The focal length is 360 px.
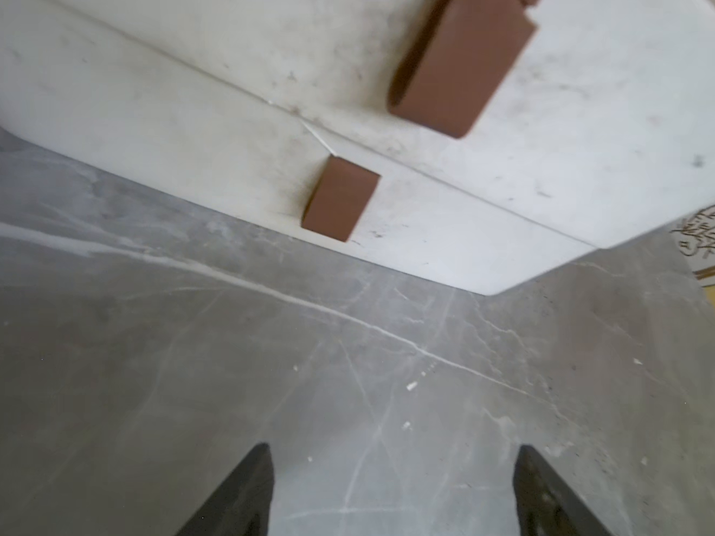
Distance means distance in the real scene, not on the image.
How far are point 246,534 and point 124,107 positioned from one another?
0.397 ft

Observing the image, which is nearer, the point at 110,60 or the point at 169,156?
the point at 110,60

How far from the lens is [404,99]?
84 mm

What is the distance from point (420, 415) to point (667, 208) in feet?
0.443

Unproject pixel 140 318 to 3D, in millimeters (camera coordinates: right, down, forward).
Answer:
(-81, 18, 146)

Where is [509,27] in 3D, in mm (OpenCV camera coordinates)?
(33, -48, 74)

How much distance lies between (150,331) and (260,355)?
0.136 ft

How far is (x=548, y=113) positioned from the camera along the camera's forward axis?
101 millimetres

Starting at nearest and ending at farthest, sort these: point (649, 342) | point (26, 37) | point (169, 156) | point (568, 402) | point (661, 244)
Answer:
1. point (26, 37)
2. point (169, 156)
3. point (568, 402)
4. point (649, 342)
5. point (661, 244)

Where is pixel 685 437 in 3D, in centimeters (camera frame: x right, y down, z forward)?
(25.3, 12.2, 26.1)

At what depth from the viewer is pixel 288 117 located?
0.113 m

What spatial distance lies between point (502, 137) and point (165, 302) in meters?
0.137

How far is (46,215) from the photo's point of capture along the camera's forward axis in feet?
0.476

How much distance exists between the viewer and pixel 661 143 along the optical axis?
106mm

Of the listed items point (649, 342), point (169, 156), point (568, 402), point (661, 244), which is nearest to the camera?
point (169, 156)

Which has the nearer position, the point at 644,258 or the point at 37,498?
the point at 37,498

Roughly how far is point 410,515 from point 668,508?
20.2 cm

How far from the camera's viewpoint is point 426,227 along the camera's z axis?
0.160 meters

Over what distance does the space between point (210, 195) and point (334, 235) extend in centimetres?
5.6

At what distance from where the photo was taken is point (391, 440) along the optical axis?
0.554ft

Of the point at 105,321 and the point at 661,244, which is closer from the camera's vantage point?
the point at 105,321

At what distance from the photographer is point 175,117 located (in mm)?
121

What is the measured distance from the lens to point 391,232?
167 millimetres
